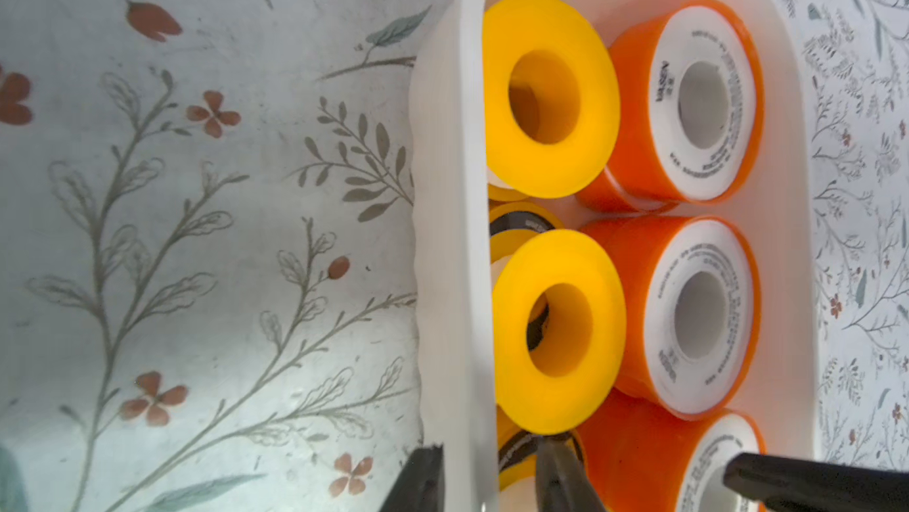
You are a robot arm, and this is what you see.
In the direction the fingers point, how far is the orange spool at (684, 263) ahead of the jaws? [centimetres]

That'd be 7.3 centimetres.

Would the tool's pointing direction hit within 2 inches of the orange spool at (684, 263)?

no

